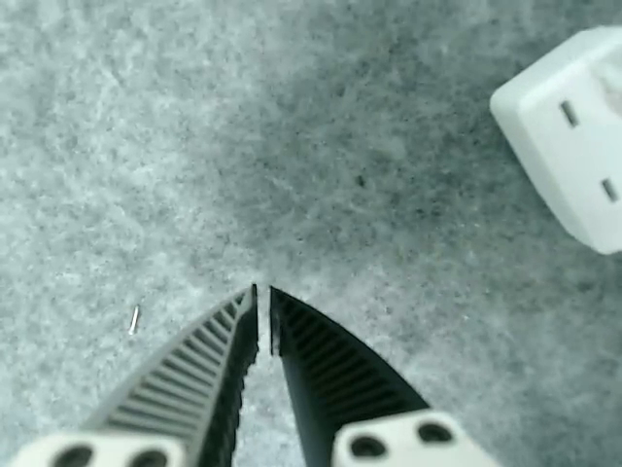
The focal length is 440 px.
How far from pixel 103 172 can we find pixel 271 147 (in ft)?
0.17

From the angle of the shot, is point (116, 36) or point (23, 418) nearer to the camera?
point (116, 36)

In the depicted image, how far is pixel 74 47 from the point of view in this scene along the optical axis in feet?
0.39

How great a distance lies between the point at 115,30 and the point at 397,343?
0.12 metres

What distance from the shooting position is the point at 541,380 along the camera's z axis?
0.14 meters

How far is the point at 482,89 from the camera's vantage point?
114mm

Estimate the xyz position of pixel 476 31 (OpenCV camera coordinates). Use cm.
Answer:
(4.1, -4.8, 10.9)

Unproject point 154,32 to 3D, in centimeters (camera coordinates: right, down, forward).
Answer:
(-4.2, -5.1, 11.7)

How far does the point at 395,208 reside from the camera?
0.411 feet

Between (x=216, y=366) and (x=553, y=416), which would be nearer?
(x=216, y=366)

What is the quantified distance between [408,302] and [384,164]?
0.04 metres

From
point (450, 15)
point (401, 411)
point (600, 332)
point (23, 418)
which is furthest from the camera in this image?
point (23, 418)

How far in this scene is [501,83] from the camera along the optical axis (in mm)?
113

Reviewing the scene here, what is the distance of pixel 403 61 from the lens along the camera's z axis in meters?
0.11

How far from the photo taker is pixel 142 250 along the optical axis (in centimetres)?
13.6

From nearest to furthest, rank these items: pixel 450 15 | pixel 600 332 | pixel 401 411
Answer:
pixel 401 411 → pixel 450 15 → pixel 600 332

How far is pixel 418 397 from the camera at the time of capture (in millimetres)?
83

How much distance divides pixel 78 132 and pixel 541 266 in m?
0.14

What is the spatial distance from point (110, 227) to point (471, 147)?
4.26 inches

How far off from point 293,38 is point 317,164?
3.3cm

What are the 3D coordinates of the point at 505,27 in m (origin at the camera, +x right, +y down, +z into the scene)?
(0.048, -0.049, 0.109)

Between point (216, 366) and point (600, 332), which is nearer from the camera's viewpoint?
point (216, 366)

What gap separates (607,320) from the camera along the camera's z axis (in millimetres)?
131
